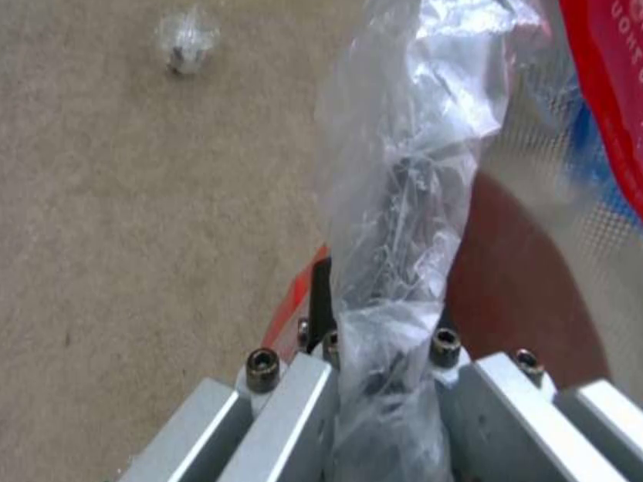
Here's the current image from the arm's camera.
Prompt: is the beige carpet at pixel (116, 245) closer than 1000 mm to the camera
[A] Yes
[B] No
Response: A

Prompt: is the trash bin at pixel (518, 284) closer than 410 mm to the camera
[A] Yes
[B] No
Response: A

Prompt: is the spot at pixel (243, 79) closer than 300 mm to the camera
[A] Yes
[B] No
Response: B

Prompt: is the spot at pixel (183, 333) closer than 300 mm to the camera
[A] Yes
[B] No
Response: B

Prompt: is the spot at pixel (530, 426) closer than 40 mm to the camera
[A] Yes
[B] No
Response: B

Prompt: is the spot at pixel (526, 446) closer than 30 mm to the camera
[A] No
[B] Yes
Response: A

